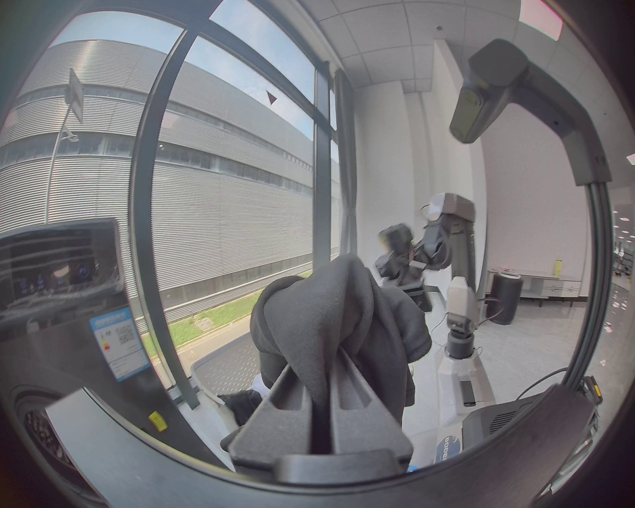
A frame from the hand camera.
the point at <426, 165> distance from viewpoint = 173.8 cm.
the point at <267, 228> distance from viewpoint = 109.0 cm.
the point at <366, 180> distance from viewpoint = 195.8 cm.
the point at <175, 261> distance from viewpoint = 60.8 cm.
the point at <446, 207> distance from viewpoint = 32.2 cm.
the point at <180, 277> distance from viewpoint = 62.5 cm.
